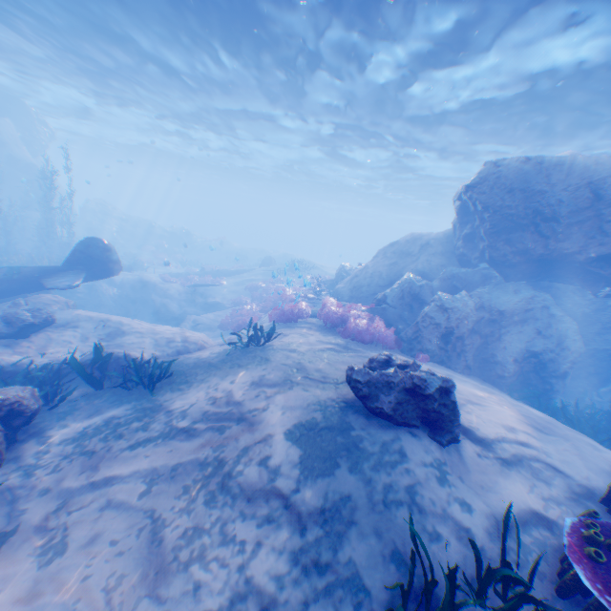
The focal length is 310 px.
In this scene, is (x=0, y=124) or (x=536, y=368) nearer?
(x=536, y=368)

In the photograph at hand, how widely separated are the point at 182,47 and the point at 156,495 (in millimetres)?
18226

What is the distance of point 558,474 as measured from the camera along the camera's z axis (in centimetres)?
519

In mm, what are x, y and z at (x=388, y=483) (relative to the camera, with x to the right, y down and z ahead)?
(1215, 2620, 4496)

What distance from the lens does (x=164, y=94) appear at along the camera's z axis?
2038 cm

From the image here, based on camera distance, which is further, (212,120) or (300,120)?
(212,120)

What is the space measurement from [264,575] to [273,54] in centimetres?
1765

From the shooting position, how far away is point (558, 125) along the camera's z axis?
1556 centimetres

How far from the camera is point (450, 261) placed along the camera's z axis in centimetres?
1359

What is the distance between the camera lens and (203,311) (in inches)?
822

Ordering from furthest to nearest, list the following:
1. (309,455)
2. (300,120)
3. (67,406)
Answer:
1. (300,120)
2. (67,406)
3. (309,455)

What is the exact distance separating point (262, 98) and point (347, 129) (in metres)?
6.04

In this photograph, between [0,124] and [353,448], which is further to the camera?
[0,124]

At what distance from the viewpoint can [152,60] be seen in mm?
16094

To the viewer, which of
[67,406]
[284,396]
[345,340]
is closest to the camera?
[284,396]

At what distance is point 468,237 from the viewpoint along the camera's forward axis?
40.6 feet

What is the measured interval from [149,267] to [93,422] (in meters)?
24.6

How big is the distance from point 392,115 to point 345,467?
1923cm

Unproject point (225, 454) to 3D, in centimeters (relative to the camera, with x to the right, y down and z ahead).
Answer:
(-130, 245, 500)

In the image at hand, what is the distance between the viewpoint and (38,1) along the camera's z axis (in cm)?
1280

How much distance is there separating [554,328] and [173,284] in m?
22.0

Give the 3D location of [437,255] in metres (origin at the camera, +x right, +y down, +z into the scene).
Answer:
(5.97, -2.26, 13.80)

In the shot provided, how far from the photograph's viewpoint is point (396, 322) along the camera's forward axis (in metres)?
11.6
